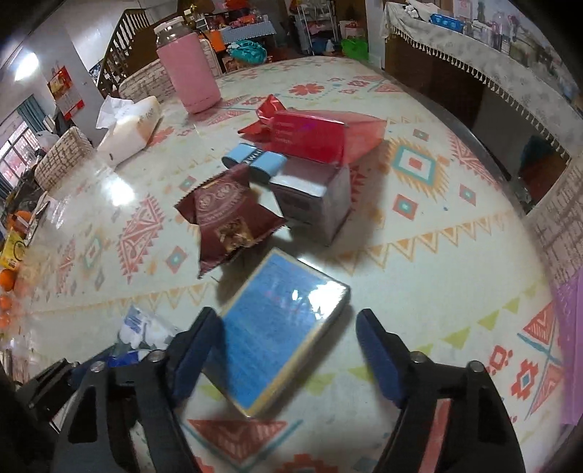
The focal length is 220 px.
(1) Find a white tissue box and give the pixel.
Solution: <127, 127>
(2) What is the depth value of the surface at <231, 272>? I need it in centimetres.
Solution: Approx. 15.3cm
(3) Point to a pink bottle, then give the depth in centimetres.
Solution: <187, 72>, 23.6cm
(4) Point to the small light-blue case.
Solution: <255, 161>
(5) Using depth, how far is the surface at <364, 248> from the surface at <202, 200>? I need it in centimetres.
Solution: Approx. 11.0cm
